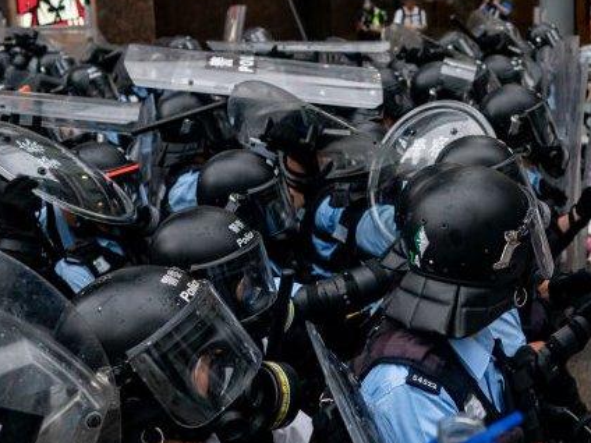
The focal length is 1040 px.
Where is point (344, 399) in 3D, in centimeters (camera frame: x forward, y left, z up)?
(226, -11, -38)

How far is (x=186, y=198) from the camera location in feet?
16.6

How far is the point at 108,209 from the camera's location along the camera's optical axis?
13.3 feet

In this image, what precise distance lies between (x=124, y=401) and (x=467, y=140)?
79.2 inches

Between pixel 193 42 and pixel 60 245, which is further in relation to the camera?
pixel 193 42

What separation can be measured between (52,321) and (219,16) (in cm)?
1976

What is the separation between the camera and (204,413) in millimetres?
2227

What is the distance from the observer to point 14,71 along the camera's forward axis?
30.8ft

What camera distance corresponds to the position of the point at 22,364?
1834 mm

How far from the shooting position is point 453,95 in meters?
6.38

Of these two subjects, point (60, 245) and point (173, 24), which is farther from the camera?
point (173, 24)

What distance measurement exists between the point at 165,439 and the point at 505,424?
95cm

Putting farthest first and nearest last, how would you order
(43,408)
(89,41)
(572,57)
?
1. (89,41)
2. (572,57)
3. (43,408)

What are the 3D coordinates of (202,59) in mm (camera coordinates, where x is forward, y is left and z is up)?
(5711, 493, 878)

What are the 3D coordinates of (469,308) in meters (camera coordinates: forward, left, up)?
(2.58, -0.43, -0.22)

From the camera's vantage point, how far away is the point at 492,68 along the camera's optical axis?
24.4 feet

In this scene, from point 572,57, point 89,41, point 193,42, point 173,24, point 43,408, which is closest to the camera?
point 43,408

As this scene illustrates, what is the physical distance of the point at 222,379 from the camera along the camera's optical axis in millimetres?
2272

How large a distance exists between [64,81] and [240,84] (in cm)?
348

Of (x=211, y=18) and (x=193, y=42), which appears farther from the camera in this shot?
(x=211, y=18)

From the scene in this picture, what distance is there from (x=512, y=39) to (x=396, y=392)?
7.86 m

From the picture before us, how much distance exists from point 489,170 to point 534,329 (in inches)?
57.5

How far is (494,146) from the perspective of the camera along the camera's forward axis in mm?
3776
